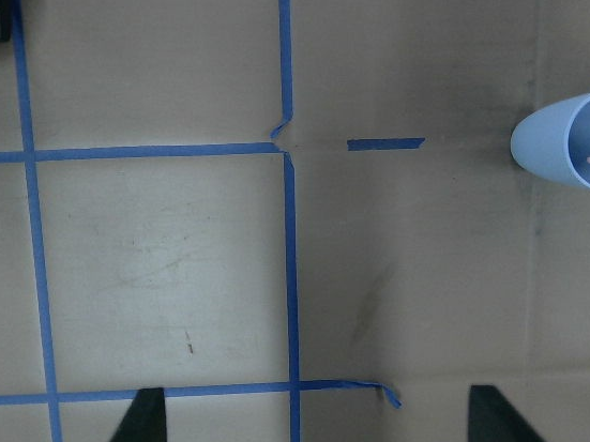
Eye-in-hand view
the surface at column 271, row 45 distance from viewpoint (mm): 452
measured depth of the surface at column 20, row 186 (mm): 456
lens-to-surface at column 533, row 139 distance (mm): 429
